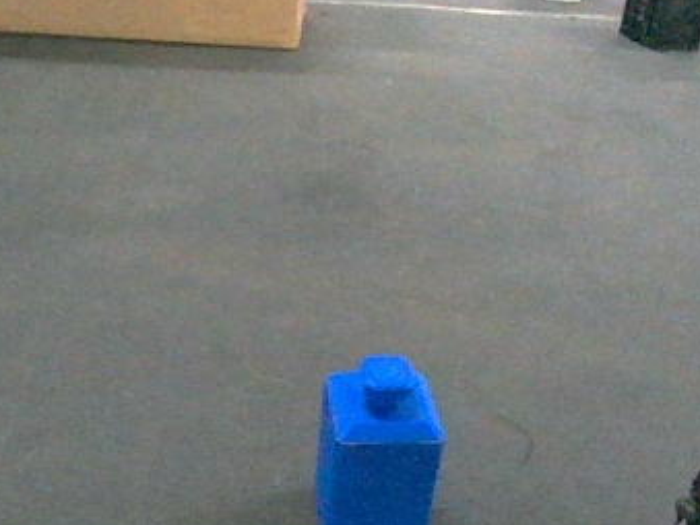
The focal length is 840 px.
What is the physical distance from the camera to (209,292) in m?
0.56

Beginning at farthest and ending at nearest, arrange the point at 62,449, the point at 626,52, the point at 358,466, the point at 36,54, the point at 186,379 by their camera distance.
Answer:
the point at 626,52 > the point at 36,54 > the point at 186,379 > the point at 62,449 > the point at 358,466

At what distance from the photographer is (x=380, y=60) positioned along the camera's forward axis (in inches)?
45.50

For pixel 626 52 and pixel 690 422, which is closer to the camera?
pixel 690 422

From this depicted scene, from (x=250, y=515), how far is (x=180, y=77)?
2.420 ft

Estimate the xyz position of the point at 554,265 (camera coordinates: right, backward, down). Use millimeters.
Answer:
(152, -647, 3)

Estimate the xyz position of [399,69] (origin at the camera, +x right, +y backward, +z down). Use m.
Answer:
(0.062, -1.129, -0.254)

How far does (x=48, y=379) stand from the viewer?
464 mm

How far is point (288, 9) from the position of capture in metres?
1.14

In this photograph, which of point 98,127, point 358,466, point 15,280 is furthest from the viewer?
point 98,127

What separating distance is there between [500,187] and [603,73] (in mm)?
483

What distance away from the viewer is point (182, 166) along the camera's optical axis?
77.0 centimetres

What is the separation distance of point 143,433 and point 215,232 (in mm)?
248

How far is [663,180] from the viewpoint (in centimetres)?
83.6

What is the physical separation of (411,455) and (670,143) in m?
0.70

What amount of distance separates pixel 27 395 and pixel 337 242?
0.28m

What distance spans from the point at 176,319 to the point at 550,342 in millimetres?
240

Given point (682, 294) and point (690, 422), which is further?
point (682, 294)

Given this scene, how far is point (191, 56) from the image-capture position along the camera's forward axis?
110.9 centimetres

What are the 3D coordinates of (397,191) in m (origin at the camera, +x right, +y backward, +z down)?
(0.040, -0.758, -0.063)

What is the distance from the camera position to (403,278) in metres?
0.61

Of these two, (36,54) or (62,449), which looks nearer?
(62,449)

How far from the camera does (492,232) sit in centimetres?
69.4
